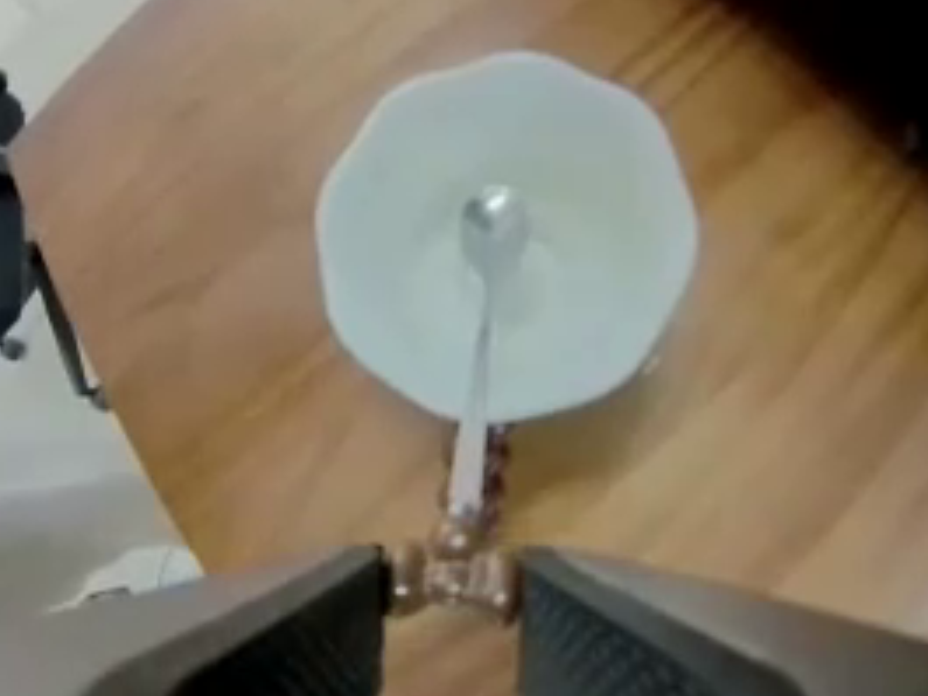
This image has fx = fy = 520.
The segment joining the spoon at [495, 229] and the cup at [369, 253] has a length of 37 mm.
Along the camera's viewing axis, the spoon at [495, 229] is 146 mm out.
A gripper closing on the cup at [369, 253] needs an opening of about 103 mm.
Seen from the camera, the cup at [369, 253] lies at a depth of 150 mm.
